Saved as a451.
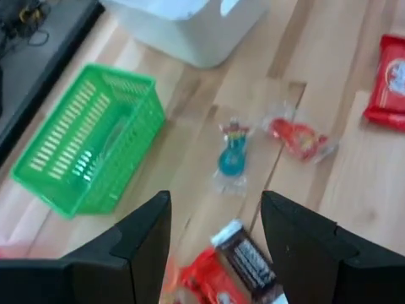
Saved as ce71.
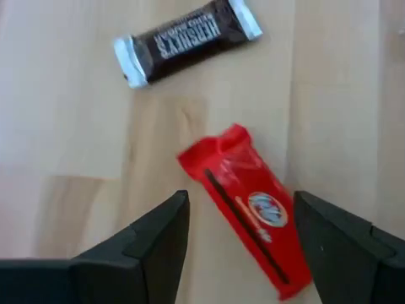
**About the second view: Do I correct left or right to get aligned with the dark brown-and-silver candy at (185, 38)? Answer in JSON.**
{"result": "left"}

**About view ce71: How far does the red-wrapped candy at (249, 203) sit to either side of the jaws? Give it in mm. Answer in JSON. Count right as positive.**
{"right_mm": 5}

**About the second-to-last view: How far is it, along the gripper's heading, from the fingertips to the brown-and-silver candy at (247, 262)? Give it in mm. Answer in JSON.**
{"result_mm": 75}

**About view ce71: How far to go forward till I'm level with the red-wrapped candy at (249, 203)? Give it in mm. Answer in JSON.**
{"result_mm": 17}

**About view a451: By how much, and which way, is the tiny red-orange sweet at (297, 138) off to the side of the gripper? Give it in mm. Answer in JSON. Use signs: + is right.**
{"right_mm": 83}

